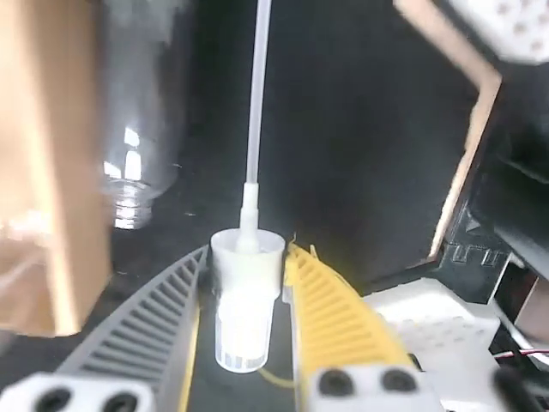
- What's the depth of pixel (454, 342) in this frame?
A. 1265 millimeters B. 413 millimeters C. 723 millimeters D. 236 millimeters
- D
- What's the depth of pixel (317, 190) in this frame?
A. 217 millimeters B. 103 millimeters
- A
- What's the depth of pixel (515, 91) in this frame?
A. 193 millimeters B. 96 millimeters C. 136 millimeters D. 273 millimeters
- A
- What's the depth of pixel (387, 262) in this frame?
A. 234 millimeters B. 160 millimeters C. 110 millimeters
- A
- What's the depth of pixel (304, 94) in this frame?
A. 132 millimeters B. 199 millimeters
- B
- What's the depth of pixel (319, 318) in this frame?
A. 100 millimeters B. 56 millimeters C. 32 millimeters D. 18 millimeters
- A
